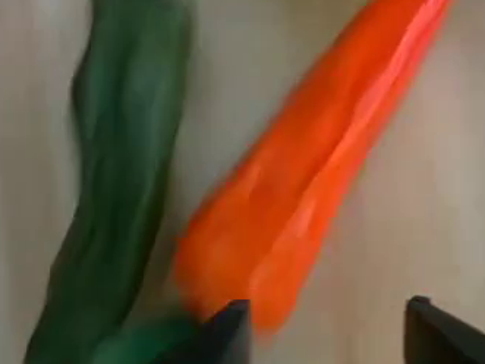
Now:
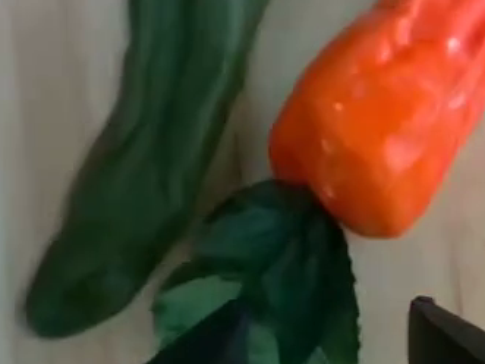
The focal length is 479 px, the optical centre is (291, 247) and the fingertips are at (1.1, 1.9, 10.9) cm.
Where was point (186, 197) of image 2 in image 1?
[133, 280]
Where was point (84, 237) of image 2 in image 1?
[64, 308]
